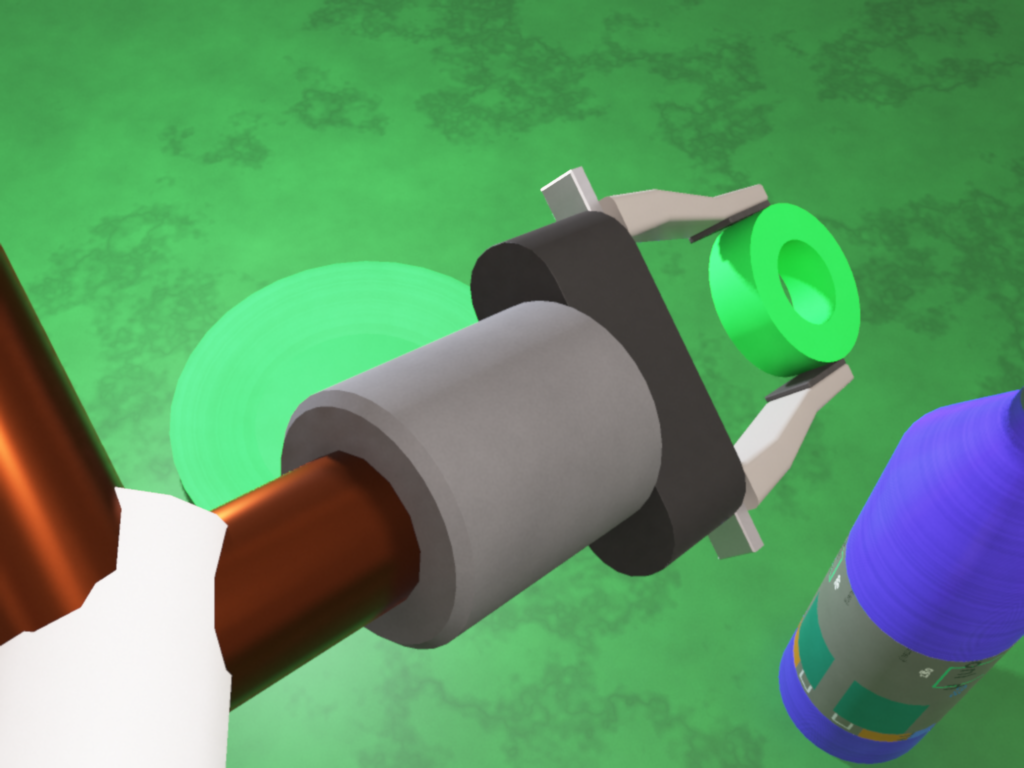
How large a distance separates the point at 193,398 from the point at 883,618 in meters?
0.456

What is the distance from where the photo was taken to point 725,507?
33.5 cm

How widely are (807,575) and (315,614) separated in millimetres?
518

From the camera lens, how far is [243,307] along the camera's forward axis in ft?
2.594

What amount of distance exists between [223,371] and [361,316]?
0.103 m

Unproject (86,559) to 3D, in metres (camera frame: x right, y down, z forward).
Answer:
(-0.079, 0.032, 0.210)

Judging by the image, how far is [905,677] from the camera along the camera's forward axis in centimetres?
53.5

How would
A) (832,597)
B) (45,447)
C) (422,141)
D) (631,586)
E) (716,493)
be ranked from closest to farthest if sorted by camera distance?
(45,447)
(716,493)
(832,597)
(631,586)
(422,141)

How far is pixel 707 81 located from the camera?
961mm

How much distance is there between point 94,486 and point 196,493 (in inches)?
19.92

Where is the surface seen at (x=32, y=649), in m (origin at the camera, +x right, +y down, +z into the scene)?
(-0.086, 0.047, 0.203)

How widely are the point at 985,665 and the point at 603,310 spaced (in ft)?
1.032

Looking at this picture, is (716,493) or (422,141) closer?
(716,493)

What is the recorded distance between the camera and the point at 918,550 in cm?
46.3

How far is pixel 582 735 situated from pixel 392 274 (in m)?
0.347

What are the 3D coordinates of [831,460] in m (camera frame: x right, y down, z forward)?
(0.210, 0.050, 0.750)

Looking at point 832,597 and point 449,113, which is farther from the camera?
point 449,113

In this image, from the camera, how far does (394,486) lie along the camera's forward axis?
25.9 centimetres

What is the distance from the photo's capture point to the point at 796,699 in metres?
0.635

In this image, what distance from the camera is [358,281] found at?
0.810 m

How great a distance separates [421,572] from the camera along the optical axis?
0.264m

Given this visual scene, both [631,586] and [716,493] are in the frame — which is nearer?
[716,493]

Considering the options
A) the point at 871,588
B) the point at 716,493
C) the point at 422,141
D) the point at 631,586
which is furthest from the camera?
the point at 422,141
